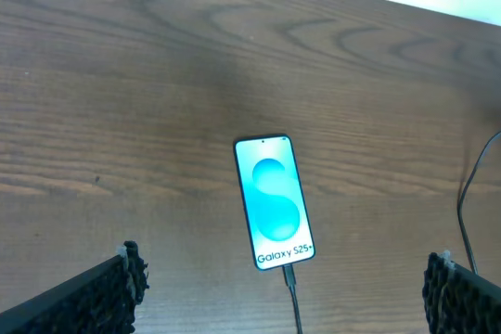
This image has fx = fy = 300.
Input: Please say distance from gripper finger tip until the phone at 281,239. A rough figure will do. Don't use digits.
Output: Twenty-seven centimetres.
